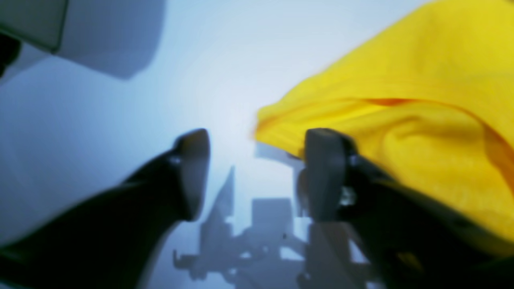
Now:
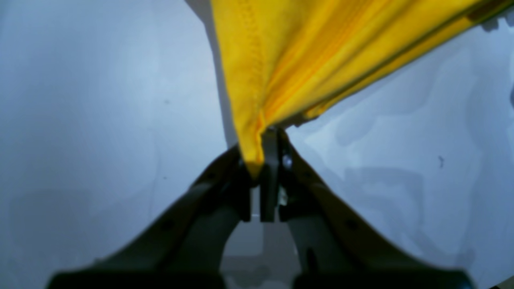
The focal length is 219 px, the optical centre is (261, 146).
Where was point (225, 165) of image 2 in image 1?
on the gripper
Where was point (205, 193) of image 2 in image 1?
on the gripper
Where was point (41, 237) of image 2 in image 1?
out of view
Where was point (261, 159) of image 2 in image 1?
moved
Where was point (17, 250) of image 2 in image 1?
out of view
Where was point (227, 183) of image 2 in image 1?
on the gripper
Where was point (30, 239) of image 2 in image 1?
out of view
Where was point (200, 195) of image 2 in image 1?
on the gripper
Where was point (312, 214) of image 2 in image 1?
on the gripper
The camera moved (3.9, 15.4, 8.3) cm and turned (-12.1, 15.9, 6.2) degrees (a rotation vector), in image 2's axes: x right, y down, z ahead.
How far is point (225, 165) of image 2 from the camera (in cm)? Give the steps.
In image 1: it moves with the camera, so can't triangulate
Depth ≈ 8.9 cm
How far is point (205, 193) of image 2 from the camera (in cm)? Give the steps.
In image 1: it moves with the camera, so can't triangulate
Depth ≈ 7.3 cm
